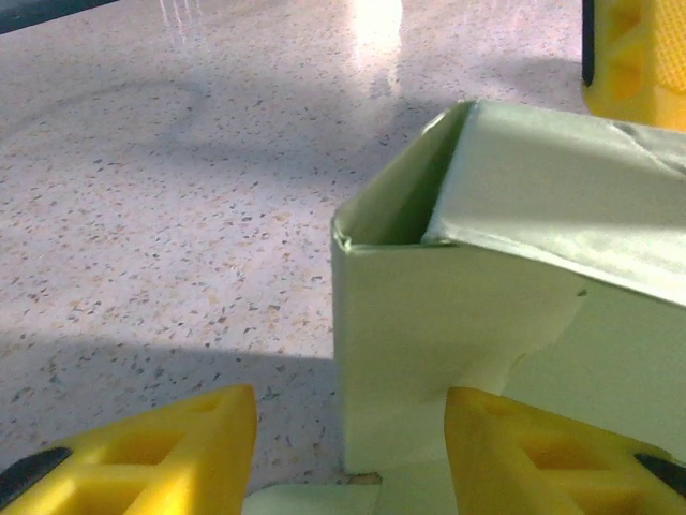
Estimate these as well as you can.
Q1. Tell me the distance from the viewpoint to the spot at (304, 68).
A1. About 12.8 in from the camera.

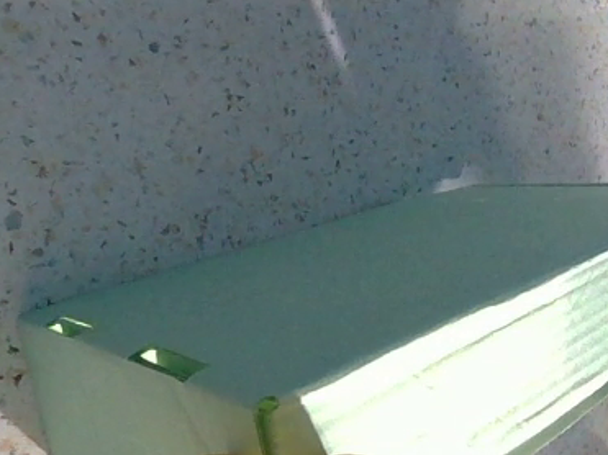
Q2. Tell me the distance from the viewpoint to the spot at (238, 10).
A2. About 7.9 in from the camera.

